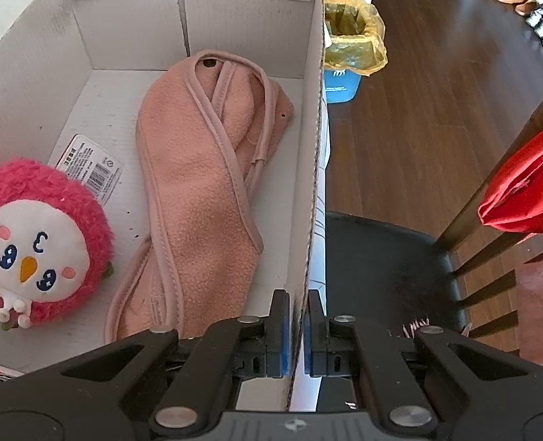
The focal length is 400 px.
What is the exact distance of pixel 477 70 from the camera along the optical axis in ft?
4.687

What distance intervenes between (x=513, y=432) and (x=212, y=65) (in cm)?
29.1

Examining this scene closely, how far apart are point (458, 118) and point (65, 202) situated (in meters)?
1.388

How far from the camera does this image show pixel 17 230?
0.587ft

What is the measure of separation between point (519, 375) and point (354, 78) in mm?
1238

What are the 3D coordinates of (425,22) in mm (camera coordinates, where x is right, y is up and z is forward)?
(698, 913, 1569)

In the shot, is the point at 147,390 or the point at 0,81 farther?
the point at 0,81

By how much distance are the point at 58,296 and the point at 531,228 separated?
0.461 m

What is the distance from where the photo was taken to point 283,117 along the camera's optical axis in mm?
280

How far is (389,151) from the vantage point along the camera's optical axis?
120.6cm

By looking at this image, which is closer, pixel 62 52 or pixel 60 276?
pixel 60 276

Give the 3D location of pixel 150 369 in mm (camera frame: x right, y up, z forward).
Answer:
(-24, -30, 73)

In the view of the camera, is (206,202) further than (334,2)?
No

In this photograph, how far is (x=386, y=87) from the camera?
134.4 cm

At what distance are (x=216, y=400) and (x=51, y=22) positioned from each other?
304mm

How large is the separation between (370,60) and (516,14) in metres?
1.421

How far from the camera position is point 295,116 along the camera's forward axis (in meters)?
0.297

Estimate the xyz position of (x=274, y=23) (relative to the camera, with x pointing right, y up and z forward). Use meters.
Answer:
(0.001, 0.147, 0.272)

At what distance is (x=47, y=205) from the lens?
0.190 m

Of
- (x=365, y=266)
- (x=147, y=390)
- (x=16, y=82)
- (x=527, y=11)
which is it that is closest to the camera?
(x=147, y=390)

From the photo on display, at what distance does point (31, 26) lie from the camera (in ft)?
0.738

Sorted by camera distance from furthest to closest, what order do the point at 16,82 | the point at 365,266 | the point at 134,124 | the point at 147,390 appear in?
the point at 365,266, the point at 134,124, the point at 16,82, the point at 147,390

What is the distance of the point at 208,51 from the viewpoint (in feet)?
0.916
